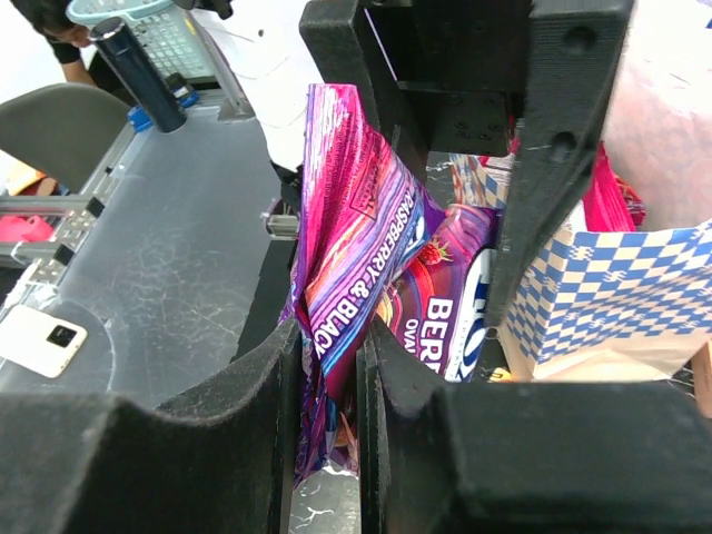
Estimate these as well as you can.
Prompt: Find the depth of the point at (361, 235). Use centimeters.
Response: 12.0 cm

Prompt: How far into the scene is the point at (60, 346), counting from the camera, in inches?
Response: 25.4 in

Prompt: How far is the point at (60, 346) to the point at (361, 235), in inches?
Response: 27.5 in

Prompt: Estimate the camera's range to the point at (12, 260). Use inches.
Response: 29.7 in

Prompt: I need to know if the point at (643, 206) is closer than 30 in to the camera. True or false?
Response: true

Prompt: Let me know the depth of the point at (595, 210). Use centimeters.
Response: 29.6 cm

